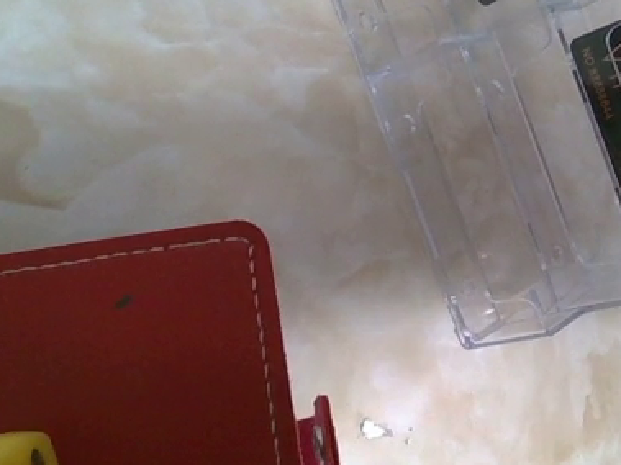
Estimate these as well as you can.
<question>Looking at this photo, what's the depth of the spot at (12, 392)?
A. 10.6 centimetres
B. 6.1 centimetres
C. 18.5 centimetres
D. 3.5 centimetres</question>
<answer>A</answer>
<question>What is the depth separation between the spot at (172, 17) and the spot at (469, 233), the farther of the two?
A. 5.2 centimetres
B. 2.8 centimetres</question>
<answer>A</answer>
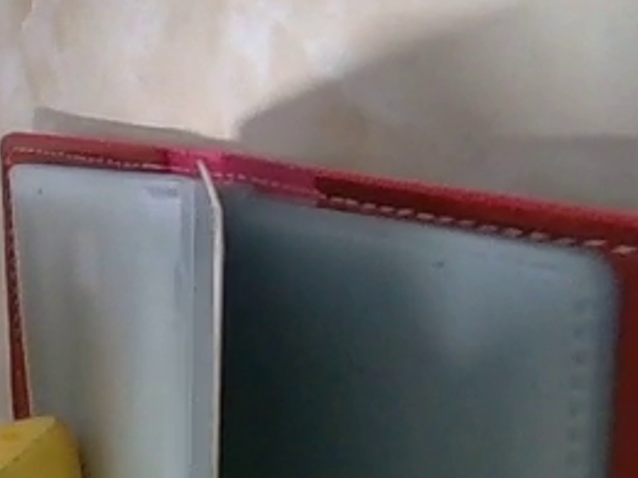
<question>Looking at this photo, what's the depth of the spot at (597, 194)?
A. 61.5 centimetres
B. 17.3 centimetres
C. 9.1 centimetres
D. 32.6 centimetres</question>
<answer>C</answer>
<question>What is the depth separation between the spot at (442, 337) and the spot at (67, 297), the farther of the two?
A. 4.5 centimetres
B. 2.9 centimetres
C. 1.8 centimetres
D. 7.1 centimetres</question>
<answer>D</answer>
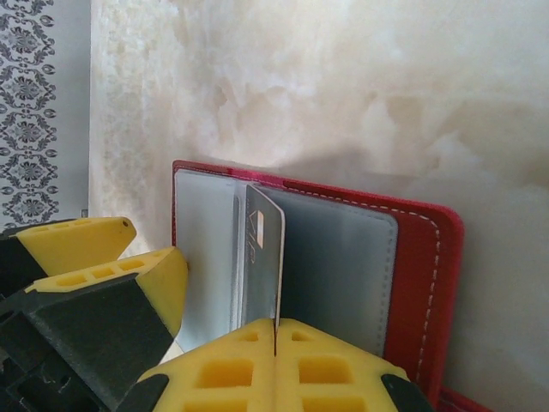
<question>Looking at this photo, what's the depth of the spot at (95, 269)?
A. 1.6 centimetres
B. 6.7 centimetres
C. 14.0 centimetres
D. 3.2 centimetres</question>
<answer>C</answer>
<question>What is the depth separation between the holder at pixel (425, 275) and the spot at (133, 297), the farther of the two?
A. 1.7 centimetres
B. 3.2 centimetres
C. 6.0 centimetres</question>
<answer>C</answer>
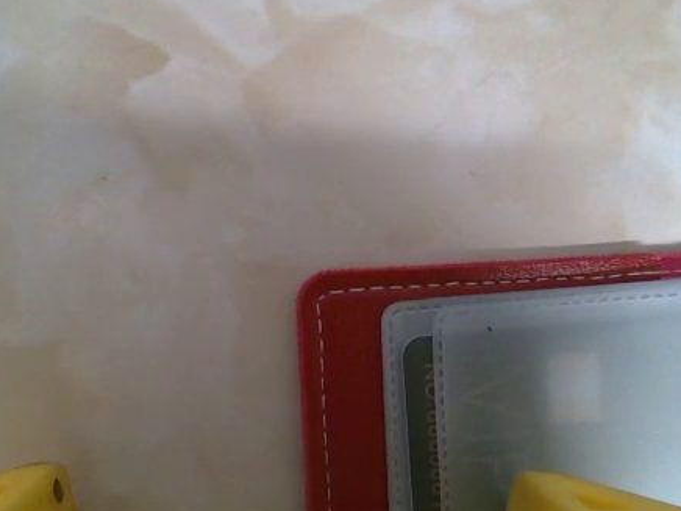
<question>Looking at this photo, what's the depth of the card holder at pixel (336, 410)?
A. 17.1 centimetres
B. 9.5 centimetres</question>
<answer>B</answer>
